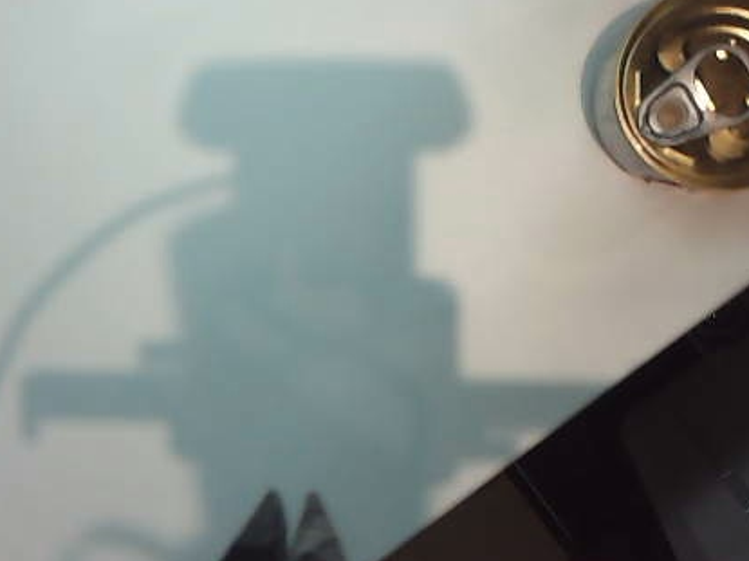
Laterally, the gold-lidded can lies away from the gripper tips by 10 cm to the right.
In the pointing direction, the distance still to close between the jaws and the gold-lidded can is 14 cm.
